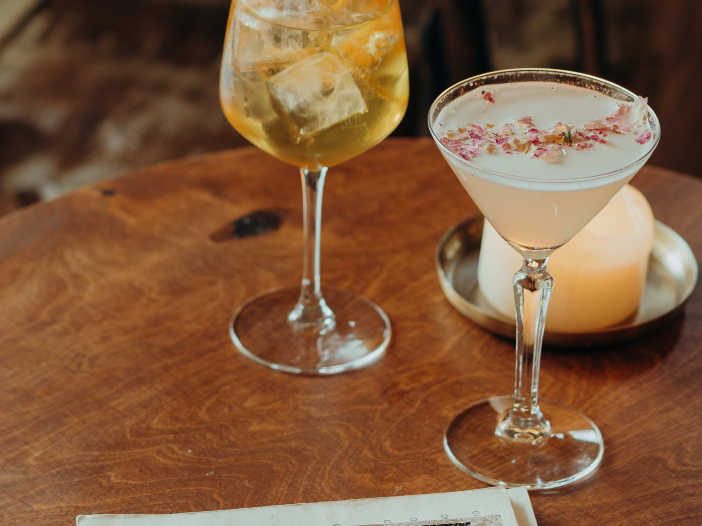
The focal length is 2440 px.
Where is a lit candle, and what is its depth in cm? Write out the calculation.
Pixel: (582, 269)
Edges: (487, 302), (653, 243)
Size in the image = √((653 - 487)² + (302 - 243)²) = 176 px
Actual size ≈ 7.6 cm
Distance from the camera = focal length × actual size / size in the image = 2440 × 7.6 / 176 = 105.4 cm
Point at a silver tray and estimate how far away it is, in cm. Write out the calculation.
Pixel: (647, 319)
Edges: (441, 281), (692, 291)
Size in the image = √((692 - 441)² + (291 - 281)²) = 251 px
Actual size ≈ 11.4 cm
Distance from the camera = focal length × actual size / size in the image = 2440 × 11.4 / 251 = 110.8 cm
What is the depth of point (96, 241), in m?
1.141
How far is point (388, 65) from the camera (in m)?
1.006
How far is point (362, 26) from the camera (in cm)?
99.0
